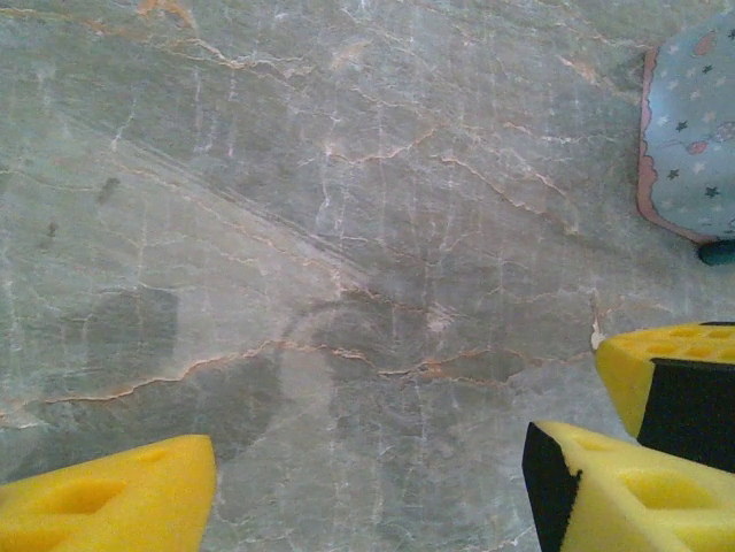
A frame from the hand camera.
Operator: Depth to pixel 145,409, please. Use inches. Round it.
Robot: Approx. 6 in.
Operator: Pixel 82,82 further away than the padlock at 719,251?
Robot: No.
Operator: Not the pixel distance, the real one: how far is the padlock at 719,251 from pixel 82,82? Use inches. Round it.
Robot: Approx. 15 in.
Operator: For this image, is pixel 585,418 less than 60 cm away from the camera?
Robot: Yes.
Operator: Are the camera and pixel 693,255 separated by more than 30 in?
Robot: No.
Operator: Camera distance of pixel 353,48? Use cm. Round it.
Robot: Approx. 20 cm.
